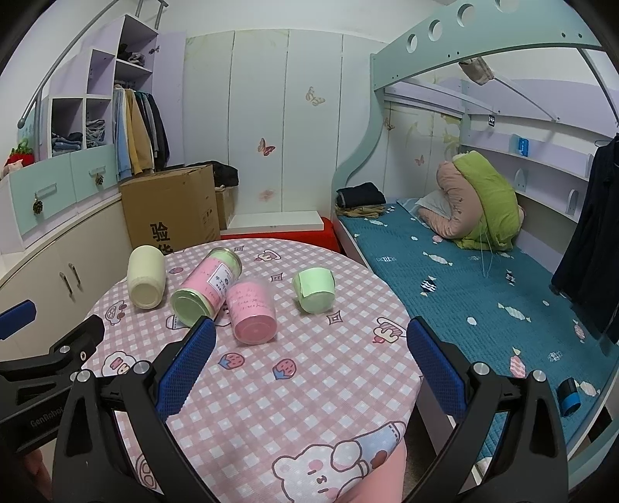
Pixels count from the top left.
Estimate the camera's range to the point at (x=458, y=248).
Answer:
1.190 metres.
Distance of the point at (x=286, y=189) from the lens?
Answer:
1.725 metres.
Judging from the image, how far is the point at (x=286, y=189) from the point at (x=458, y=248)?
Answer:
1.242 metres.
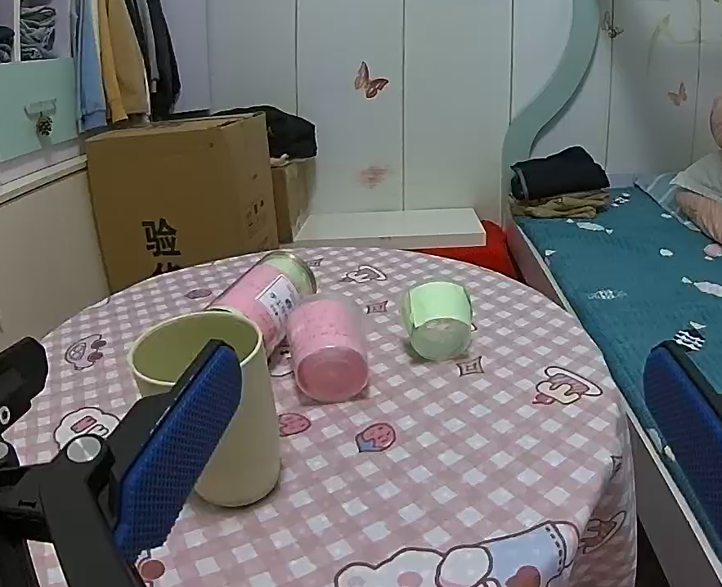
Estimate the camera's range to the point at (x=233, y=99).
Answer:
1.762 metres.
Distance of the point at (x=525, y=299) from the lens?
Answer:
0.514 metres.
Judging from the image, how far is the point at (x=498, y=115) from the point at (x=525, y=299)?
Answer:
1.407 metres.
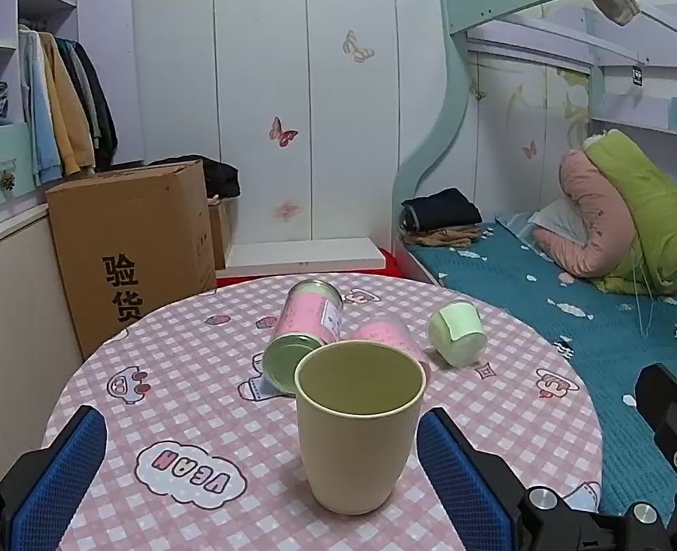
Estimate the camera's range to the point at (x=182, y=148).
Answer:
1.662 metres.
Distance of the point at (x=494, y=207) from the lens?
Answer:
1.974 metres.
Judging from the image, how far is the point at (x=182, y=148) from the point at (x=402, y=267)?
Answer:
1.084 metres.
